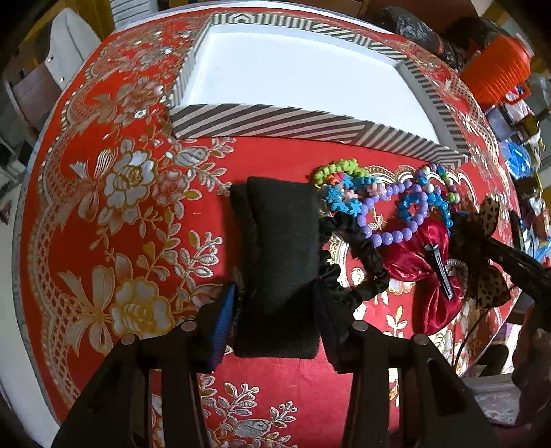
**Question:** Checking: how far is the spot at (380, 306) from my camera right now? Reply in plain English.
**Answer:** The depth is 14.1 cm.

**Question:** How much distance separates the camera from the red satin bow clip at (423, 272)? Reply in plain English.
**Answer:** About 13.8 cm from the camera.

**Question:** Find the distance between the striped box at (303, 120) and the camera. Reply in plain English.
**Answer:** That's 13.9 cm.

